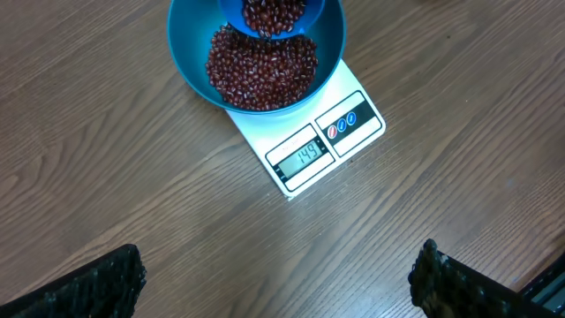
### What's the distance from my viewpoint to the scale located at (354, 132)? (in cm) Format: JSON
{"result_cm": 35.1}

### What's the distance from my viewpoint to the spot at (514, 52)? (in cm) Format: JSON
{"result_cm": 38.7}

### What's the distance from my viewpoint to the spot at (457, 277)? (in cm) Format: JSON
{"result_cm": 7.6}

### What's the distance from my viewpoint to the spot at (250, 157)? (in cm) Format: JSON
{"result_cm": 36.1}

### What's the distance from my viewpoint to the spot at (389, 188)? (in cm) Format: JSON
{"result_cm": 36.4}

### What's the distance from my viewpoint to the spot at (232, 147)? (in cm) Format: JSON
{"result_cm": 36.1}

